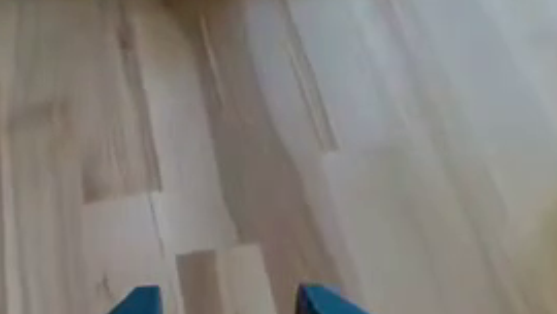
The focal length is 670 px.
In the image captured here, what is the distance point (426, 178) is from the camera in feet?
1.244

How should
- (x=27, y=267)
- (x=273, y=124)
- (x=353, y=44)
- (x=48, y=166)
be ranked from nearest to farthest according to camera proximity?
(x=27, y=267), (x=48, y=166), (x=273, y=124), (x=353, y=44)

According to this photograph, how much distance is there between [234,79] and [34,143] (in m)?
0.124

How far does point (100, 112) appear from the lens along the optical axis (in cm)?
38.4

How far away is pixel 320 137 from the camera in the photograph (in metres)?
0.388

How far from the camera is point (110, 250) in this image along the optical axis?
0.338 m

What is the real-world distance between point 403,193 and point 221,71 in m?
0.128

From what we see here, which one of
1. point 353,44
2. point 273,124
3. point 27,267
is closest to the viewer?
point 27,267

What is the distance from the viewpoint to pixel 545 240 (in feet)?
1.201

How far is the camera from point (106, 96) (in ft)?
1.282

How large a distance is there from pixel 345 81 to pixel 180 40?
0.104m

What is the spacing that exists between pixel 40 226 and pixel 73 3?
6.40 inches

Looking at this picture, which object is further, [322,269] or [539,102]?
[539,102]

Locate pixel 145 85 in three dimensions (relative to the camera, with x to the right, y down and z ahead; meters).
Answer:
(-0.081, -0.043, 0.397)

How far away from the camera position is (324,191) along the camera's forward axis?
369mm

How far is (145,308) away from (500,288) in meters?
0.290

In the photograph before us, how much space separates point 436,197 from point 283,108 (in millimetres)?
98

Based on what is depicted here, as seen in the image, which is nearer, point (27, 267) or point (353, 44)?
point (27, 267)

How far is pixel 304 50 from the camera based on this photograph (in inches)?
16.56

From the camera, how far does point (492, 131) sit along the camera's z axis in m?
0.400

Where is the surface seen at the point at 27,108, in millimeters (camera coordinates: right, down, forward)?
(-149, -29, 381)

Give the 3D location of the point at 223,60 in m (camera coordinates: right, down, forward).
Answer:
(-0.035, -0.058, 0.412)

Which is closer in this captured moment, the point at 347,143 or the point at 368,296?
the point at 368,296
